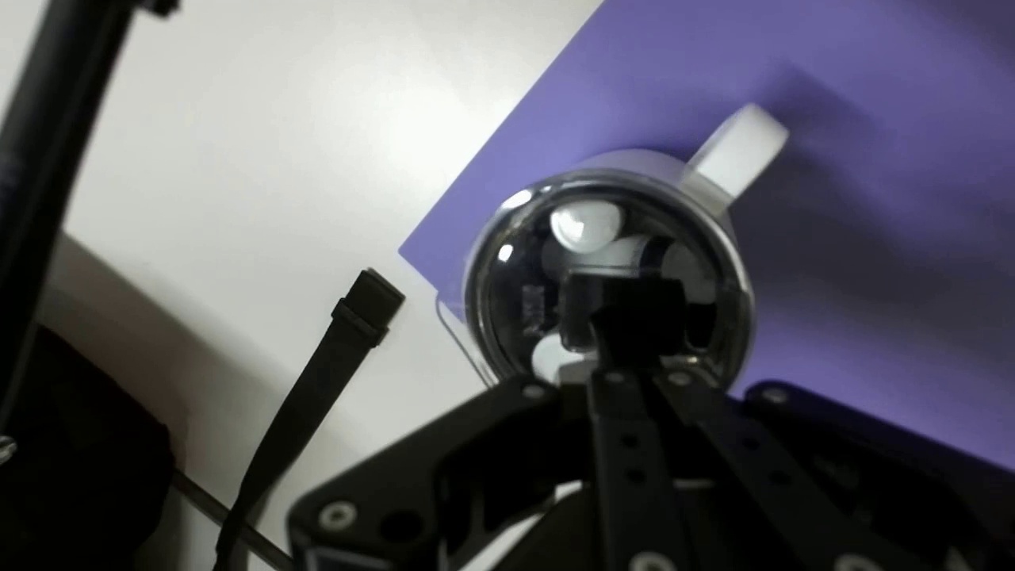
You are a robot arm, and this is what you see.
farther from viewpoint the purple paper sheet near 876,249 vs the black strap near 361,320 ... the black strap
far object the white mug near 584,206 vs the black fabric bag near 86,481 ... the black fabric bag
